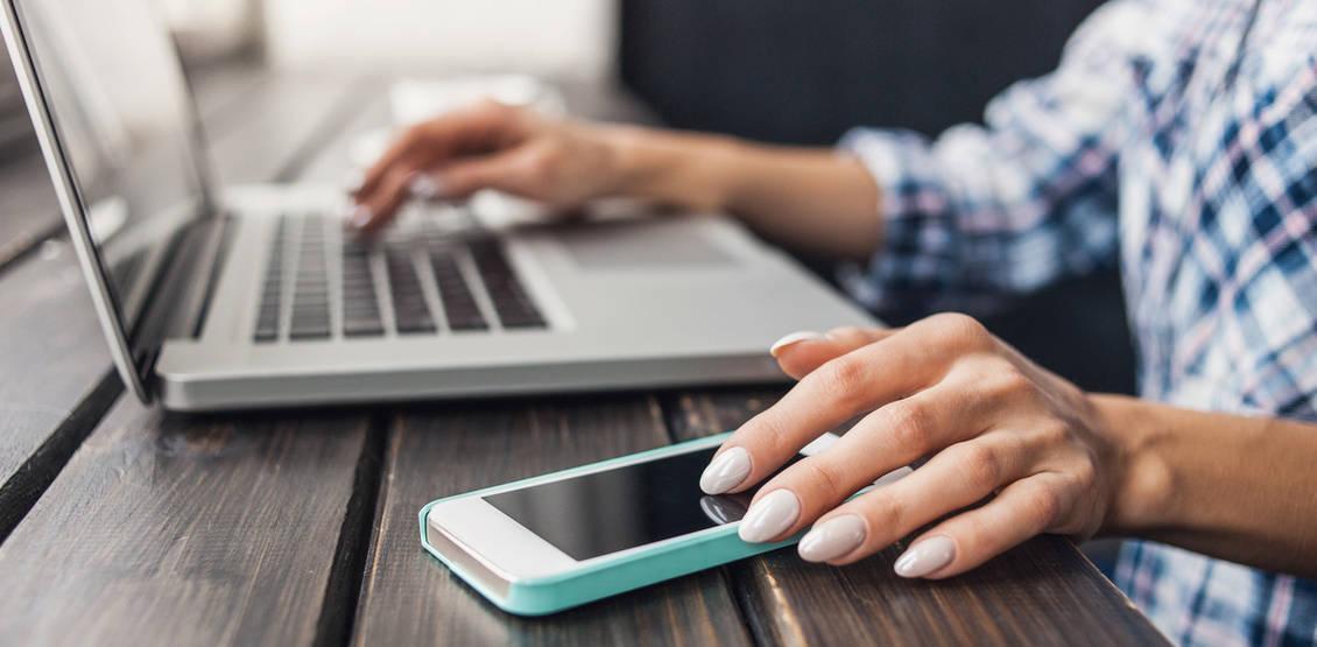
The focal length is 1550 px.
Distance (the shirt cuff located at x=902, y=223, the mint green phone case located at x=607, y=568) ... 41.7cm
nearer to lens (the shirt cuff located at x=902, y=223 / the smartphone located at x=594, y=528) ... The smartphone
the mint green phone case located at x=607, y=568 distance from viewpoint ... 37.7cm
